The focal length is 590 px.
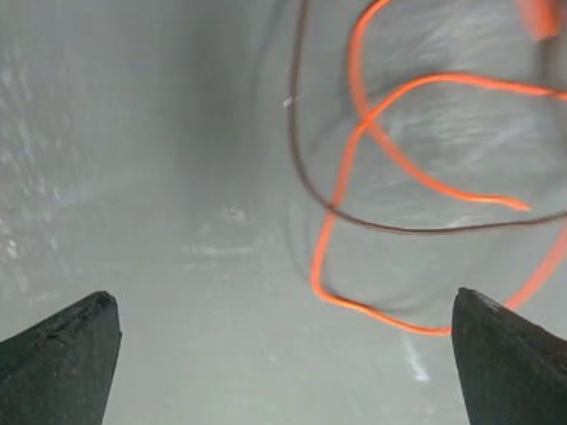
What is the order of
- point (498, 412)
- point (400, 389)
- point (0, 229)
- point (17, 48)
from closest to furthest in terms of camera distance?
point (498, 412) → point (17, 48) → point (0, 229) → point (400, 389)

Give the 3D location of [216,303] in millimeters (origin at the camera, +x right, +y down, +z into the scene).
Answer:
(-24, 33, 211)

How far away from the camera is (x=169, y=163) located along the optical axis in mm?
189

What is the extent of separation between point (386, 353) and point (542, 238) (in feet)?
0.238

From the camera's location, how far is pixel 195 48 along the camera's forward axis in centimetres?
17.6

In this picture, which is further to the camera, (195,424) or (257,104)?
(195,424)

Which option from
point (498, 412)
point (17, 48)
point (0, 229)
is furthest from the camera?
point (0, 229)

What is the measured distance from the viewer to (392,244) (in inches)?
8.31

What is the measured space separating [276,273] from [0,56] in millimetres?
111

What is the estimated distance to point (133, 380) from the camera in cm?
22.0

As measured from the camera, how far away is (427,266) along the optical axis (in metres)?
0.216

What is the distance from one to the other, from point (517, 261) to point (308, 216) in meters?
0.083

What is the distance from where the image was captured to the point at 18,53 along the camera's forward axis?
0.170 metres

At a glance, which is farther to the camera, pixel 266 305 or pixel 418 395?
pixel 418 395

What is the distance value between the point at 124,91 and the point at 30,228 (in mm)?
56

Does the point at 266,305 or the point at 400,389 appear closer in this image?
the point at 266,305

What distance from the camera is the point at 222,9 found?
6.80 inches

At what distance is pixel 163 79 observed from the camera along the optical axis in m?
0.178

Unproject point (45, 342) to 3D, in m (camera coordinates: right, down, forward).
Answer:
(-0.043, 0.024, 0.105)

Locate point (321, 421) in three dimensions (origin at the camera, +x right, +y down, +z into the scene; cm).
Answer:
(1.6, 8.6, 24.0)

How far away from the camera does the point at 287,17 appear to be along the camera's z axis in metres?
0.176

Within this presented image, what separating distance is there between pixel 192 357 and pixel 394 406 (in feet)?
0.285

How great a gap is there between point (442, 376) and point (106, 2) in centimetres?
18.5
